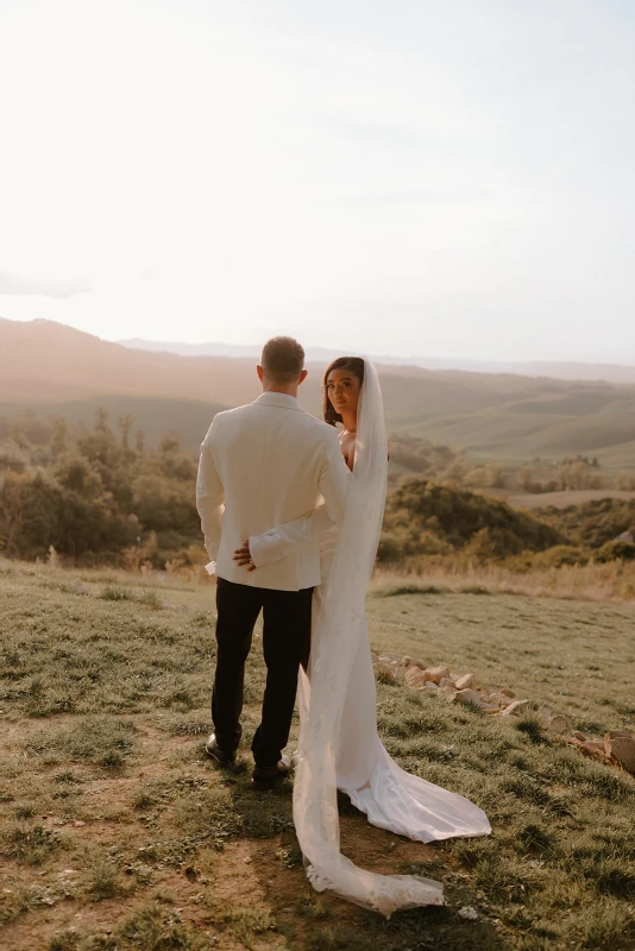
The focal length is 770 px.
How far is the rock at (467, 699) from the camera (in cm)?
651.2
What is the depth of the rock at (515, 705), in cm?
638.7
